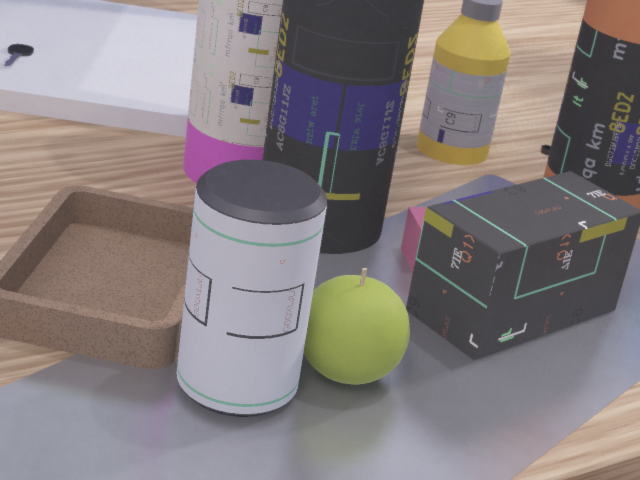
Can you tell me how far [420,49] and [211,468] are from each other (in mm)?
687

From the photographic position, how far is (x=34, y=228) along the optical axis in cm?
75.9

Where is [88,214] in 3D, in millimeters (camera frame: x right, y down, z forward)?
(-149, -16, 817)

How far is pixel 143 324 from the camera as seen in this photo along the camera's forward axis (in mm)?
683

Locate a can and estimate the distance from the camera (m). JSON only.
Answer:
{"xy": [249, 286], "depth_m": 0.624}

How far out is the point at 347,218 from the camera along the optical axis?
82.7 centimetres

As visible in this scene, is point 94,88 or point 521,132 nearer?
point 94,88

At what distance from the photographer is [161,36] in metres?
1.11

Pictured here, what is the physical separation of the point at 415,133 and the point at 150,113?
0.22 m

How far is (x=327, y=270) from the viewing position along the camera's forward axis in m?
0.82

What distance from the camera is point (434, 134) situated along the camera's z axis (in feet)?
3.25

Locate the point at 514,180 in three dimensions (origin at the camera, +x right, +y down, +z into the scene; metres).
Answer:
(0.151, -0.046, 0.985)

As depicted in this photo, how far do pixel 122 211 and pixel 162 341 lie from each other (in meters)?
0.15

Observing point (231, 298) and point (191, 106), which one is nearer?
point (231, 298)

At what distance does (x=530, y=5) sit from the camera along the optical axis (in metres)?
1.41

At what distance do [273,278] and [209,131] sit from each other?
27.7 cm

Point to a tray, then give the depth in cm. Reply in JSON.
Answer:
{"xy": [101, 273], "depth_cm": 76.8}

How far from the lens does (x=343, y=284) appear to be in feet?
2.27

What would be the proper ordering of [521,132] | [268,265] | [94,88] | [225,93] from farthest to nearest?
1. [521,132]
2. [94,88]
3. [225,93]
4. [268,265]
